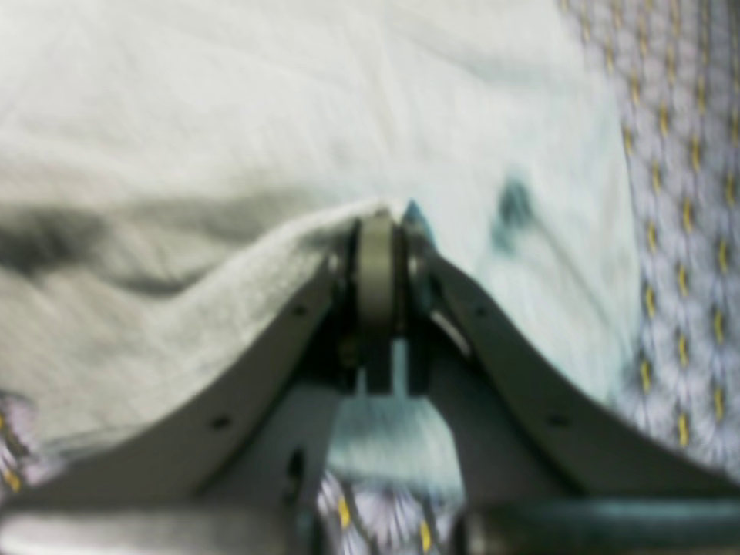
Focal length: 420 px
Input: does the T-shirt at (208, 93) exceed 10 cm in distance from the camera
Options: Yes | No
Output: Yes
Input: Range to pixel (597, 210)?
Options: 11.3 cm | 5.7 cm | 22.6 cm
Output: 22.6 cm
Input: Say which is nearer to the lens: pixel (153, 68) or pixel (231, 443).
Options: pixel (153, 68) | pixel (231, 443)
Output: pixel (231, 443)
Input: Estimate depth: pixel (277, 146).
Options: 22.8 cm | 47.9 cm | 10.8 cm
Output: 22.8 cm
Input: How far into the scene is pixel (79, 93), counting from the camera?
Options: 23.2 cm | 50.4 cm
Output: 23.2 cm
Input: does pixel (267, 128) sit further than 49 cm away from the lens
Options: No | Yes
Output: No
